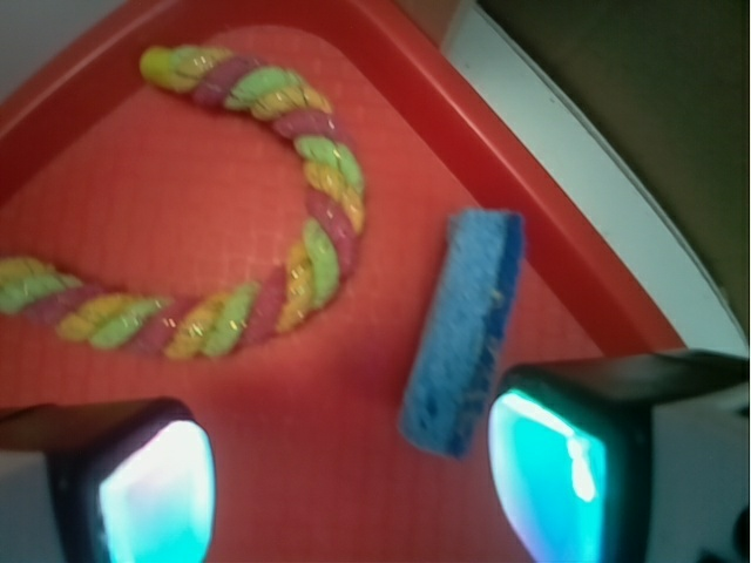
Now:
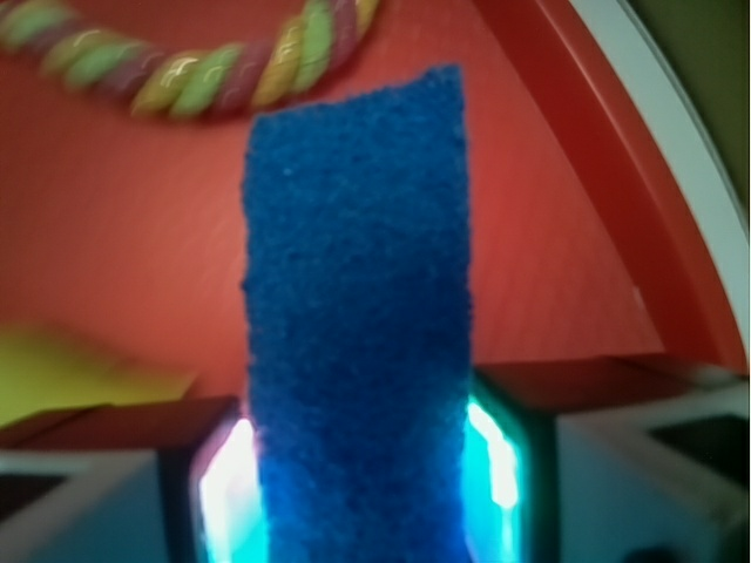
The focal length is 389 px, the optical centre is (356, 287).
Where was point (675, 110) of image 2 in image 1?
[648, 228]
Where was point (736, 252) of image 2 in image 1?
[719, 342]
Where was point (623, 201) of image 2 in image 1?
[623, 349]
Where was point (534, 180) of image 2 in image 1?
[538, 338]
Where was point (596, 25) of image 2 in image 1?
[566, 164]
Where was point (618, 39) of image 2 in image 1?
[588, 172]
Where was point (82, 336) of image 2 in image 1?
out of view
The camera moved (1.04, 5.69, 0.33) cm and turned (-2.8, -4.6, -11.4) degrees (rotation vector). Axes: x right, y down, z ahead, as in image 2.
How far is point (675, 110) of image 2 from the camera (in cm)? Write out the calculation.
Same point in image 1: (648, 228)
Lens distortion: too large to triangulate
Depth ≈ 12.5 cm
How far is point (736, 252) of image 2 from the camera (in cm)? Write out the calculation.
Same point in image 1: (719, 342)
Lens distortion: too large to triangulate
Depth ≈ 12.6 cm
